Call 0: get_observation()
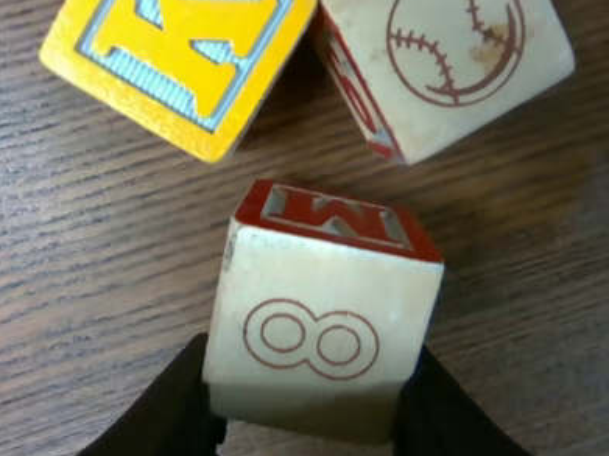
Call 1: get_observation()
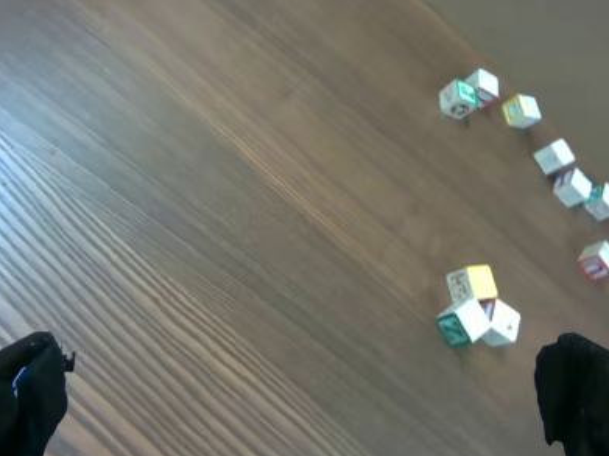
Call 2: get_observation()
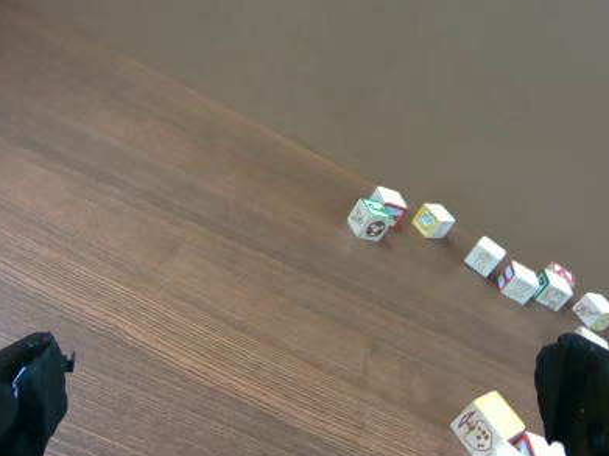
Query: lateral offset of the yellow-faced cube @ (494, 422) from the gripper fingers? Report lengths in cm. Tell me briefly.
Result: About 12.1 cm right, I think.
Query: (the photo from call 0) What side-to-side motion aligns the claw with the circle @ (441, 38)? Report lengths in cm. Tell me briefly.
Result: Probably 2.0 cm right.
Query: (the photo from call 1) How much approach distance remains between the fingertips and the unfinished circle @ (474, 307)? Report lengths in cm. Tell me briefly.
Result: About 28.2 cm along the axis.
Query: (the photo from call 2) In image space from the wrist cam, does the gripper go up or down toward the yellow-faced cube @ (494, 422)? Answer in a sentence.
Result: The answer is down.
